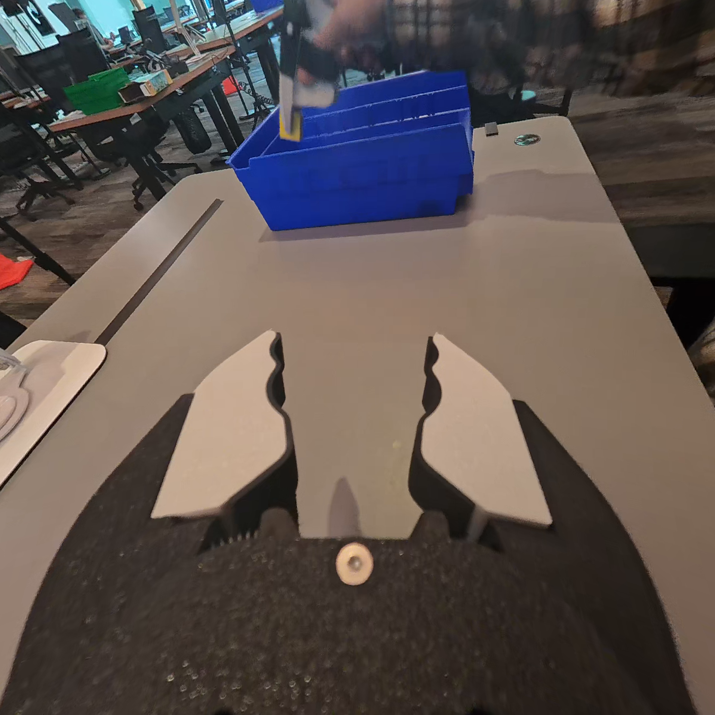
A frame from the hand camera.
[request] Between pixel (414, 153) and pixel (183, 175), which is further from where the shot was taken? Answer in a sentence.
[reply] In this photo, of pixel (183, 175) and pixel (414, 153), the more distant one is pixel (183, 175).
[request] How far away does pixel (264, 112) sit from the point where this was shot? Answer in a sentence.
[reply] From the lens, pixel (264, 112) is about 3273 mm away.
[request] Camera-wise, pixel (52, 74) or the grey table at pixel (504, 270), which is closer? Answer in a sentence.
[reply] Of pixel (52, 74) and the grey table at pixel (504, 270), nearest the camera position is the grey table at pixel (504, 270).
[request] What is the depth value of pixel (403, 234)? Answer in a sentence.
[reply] The range from the camera to pixel (403, 234) is 381 mm.
